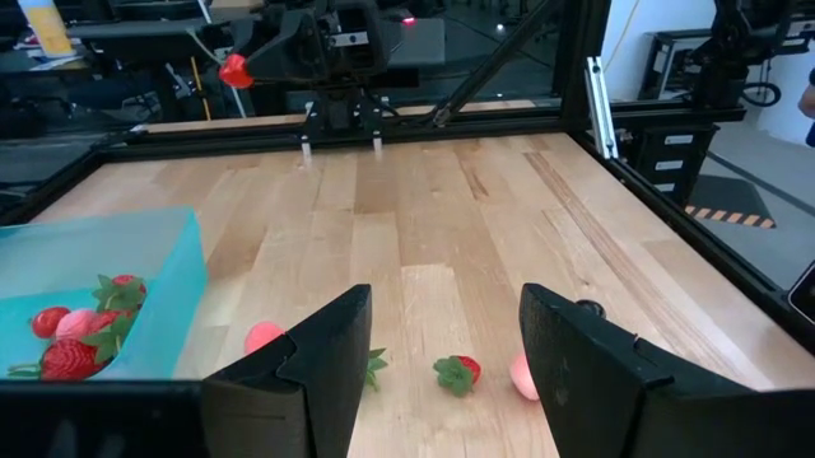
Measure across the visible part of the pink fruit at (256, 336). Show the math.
Actual span ≈ 2.4 cm
Opposite edges: (244, 344), (275, 325)
Apparent span = √((275 − 244)² + (344 − 325)²) = 36 px
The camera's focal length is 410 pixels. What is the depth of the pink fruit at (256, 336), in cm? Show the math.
Depth = focal length × actual span ÷ apparent span = 410 × 2.4 ÷ 36 = 27.3 cm
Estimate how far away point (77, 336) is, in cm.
29.3
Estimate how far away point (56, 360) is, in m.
0.272
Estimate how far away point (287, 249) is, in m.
0.417
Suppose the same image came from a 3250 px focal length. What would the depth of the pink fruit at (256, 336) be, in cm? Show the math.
Depth = focal length × actual span ÷ apparent span = 3250 × 2.4 ÷ 36 = 216.7 cm
